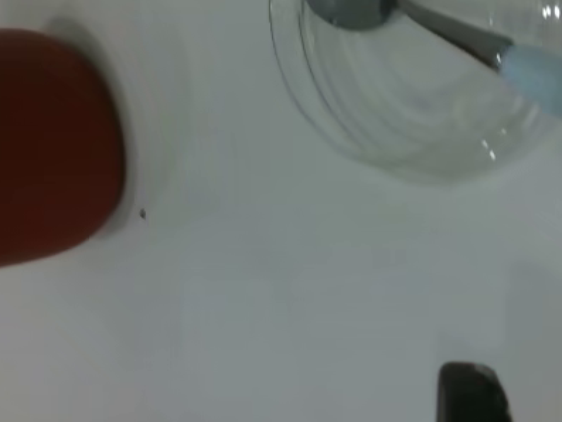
Measure the spot at 146,418 to the spot at 551,371, straight line.
A. 465 millimetres B. 216 millimetres
B
So how far is the spot at 249,409 from the spot at 466,334?
A. 114 millimetres B. 231 millimetres C. 56 millimetres D. 469 millimetres
A
What's the z-distance of the spot at 466,334 from the camera?
A. 235 millimetres B. 501 millimetres C. 1065 millimetres
A
Depth reading at the spot at 221,319?
A. 323 millimetres B. 959 millimetres C. 557 millimetres
A
which is deeper the spot at 249,409 or the spot at 146,418
A. the spot at 249,409 B. the spot at 146,418
B
Please determine how far apart the spot at 221,319 and the spot at 295,299 are.
A. 46 millimetres B. 30 millimetres
A
The spot at 295,299 — depth?
A. 155 millimetres B. 288 millimetres C. 44 millimetres D. 83 millimetres
B
